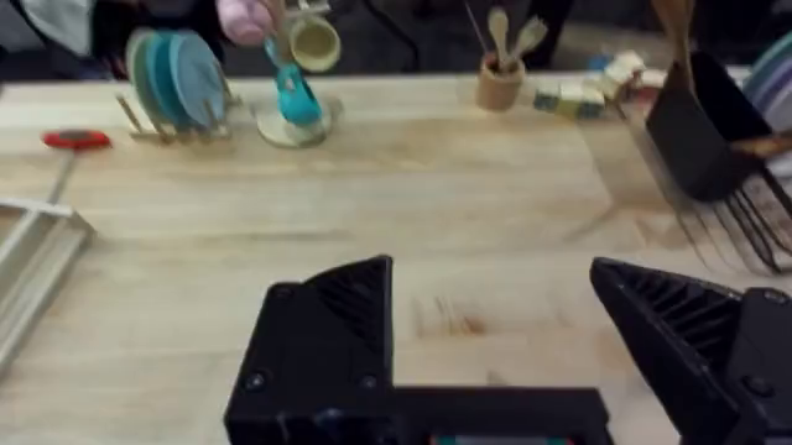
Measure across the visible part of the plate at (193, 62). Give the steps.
True size: about 11.3 cm
Edges: (185, 33), (208, 125)
Size in pixels = sqrt((208 - 185)^2 + (125 - 33)^2) = 95 px
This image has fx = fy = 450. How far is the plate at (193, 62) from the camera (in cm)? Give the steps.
Distance from the camera = focal length * true size / size in pixels = 450 * 11.3 / 95 = 53.5 cm
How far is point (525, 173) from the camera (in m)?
0.59
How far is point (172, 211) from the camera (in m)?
0.55
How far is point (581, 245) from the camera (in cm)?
53.2
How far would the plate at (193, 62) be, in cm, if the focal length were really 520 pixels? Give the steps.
Distance from the camera = focal length * true size / size in pixels = 520 * 11.3 / 95 = 61.9 cm
